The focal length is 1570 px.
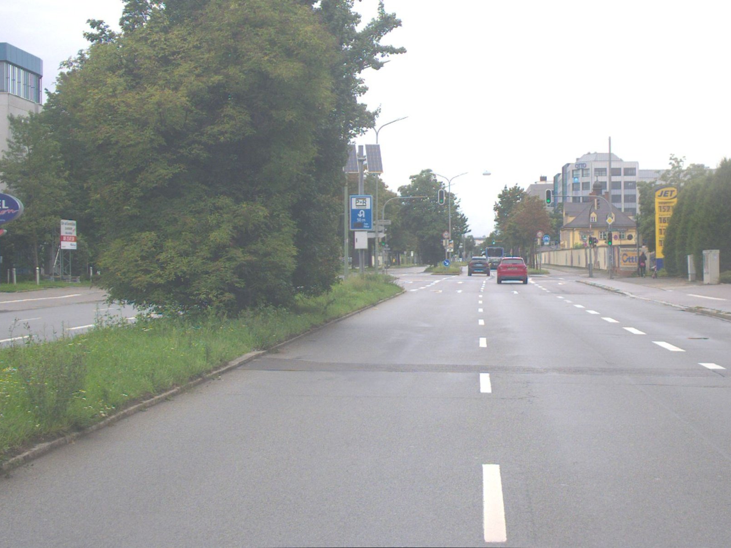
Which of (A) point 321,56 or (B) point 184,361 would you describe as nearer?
(B) point 184,361

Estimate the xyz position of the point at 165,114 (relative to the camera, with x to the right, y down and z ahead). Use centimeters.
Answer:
(-321, -254, 2517)

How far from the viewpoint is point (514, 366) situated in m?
22.1

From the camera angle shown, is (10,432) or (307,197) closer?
(10,432)

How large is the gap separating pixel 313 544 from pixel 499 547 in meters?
1.00

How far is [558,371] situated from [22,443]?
11.4 metres

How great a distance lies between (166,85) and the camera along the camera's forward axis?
86.3ft

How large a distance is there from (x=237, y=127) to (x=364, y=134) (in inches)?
288

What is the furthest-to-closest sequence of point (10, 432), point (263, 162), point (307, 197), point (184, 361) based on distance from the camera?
point (307, 197)
point (263, 162)
point (184, 361)
point (10, 432)

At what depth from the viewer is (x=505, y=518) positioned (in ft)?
30.4

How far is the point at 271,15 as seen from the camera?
26033 mm

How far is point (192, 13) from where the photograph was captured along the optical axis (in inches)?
1108

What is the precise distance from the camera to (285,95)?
26.0 meters

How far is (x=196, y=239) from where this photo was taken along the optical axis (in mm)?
25539

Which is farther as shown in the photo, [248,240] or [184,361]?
[248,240]

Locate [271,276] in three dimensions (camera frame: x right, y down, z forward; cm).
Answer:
(-169, 5, 2816)

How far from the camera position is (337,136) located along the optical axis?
31.5 m

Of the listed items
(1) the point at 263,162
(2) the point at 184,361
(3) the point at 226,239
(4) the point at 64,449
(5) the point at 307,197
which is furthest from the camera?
(5) the point at 307,197

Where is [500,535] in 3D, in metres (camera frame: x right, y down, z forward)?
(0.75, 1.44, 8.68)

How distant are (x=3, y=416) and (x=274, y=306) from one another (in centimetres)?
1670

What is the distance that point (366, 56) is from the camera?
28974mm

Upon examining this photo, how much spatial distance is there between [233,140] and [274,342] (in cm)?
396

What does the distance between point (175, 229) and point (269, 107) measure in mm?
2557
